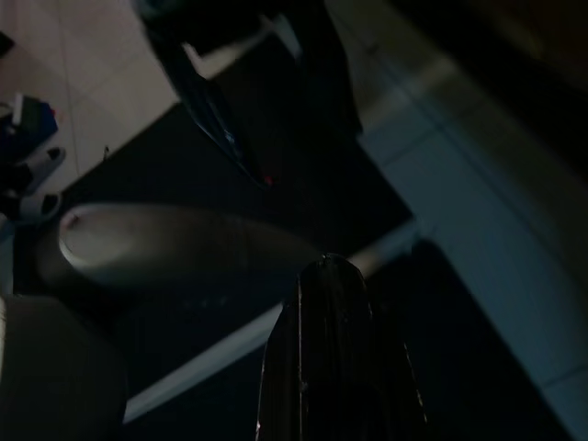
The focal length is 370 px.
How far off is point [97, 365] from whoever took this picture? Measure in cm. 27.0
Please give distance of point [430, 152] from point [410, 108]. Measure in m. 0.136
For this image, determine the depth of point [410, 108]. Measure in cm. 96.0
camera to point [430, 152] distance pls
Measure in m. 0.911
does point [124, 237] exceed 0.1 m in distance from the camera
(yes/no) Yes.
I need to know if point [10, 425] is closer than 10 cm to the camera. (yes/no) No.
